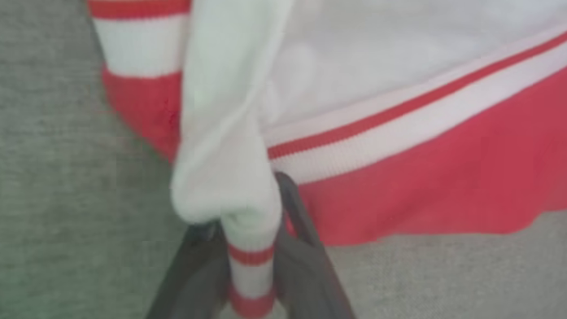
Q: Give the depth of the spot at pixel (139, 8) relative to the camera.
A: The depth is 7.9 cm.
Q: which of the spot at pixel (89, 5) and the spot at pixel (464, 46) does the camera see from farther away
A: The spot at pixel (464, 46) is the farther one.
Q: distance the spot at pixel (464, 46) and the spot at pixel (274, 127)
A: ~6.8 cm
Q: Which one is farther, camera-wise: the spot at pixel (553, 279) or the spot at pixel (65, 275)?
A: The spot at pixel (553, 279) is further.
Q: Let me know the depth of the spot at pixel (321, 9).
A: 9.8 cm from the camera.
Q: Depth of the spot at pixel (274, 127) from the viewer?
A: The camera is 10.1 cm from the spot at pixel (274, 127).
